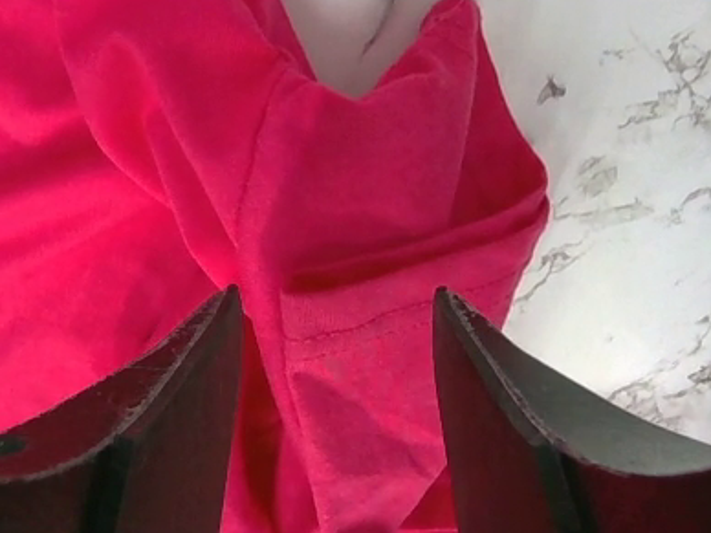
How far left or right of the fingertips is the red cloth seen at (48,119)? Give it in centimetres.
Answer: Left 8.0cm.
how far ahead along the gripper direction is the red cloth
Give it in centimetres.
Answer: 6.7cm.
